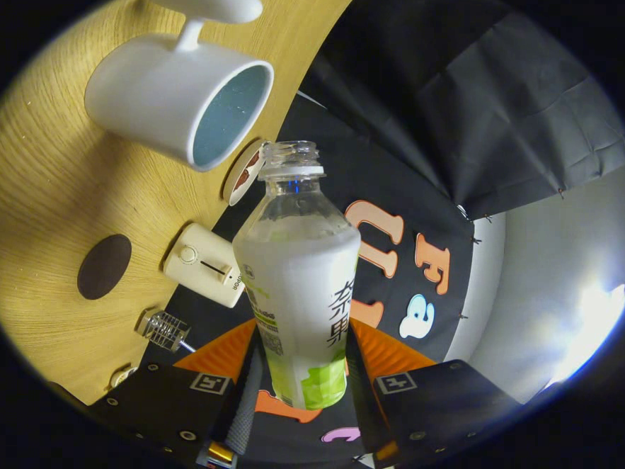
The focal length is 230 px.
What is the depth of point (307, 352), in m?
0.100
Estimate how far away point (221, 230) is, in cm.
67.3
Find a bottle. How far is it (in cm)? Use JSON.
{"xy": [298, 237], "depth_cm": 8.6}
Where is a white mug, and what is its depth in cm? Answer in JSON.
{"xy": [178, 91], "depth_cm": 7.2}
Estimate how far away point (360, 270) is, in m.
0.831
